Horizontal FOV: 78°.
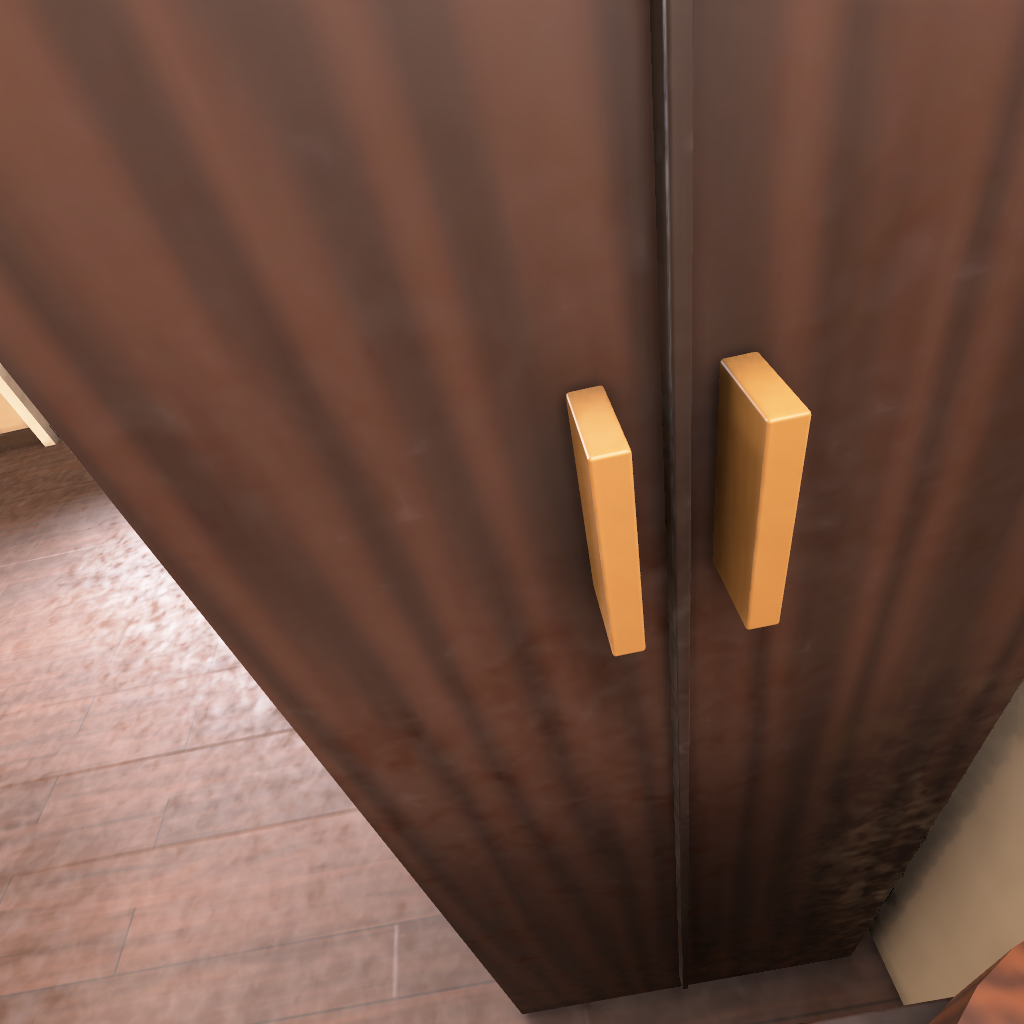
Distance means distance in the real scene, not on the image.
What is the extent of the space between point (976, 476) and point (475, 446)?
31.5 cm

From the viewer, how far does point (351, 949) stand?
4.310 ft

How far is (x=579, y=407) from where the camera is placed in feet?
1.014

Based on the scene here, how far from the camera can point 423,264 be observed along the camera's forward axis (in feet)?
0.899

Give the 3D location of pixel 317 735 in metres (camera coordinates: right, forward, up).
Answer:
(-0.156, 0.503, -0.179)

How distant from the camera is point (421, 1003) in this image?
1222 millimetres

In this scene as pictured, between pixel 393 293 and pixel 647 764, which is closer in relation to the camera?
pixel 393 293

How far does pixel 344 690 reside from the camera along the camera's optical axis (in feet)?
1.534

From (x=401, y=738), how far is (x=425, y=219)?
0.405m

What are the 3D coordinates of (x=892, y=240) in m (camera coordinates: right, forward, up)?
(0.175, 0.289, 0.125)

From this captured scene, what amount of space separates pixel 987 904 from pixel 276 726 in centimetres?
159.2

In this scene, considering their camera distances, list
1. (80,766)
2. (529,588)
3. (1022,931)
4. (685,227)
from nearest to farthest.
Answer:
(685,227) → (529,588) → (1022,931) → (80,766)

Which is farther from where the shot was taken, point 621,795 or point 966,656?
point 621,795

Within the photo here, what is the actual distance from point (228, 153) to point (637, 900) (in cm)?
92.7

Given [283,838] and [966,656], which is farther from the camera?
[283,838]

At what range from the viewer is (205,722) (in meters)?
1.813

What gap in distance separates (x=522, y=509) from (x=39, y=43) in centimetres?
27.8

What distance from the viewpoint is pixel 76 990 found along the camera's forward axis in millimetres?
1352

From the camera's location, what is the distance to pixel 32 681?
206.3 centimetres

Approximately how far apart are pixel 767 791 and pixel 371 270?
0.645m

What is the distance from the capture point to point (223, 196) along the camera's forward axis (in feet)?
0.816

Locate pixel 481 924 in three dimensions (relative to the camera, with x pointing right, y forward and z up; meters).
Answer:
(-0.040, 0.833, -0.547)

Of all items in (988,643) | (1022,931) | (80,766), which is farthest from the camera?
(80,766)
